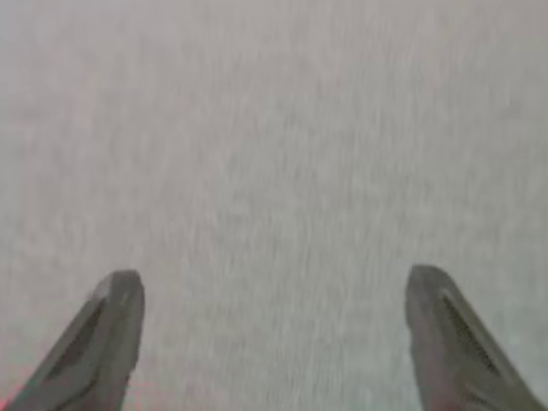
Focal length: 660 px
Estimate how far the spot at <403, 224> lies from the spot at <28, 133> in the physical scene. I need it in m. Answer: The distance is about 0.141 m.
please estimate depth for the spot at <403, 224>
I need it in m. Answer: I'd estimate 0.213 m.
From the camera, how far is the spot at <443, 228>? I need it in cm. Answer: About 21.1 cm from the camera.
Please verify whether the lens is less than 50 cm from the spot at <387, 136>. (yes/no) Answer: Yes.
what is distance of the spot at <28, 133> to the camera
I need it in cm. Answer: I'd estimate 24.4 cm.
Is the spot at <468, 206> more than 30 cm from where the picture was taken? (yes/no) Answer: No.
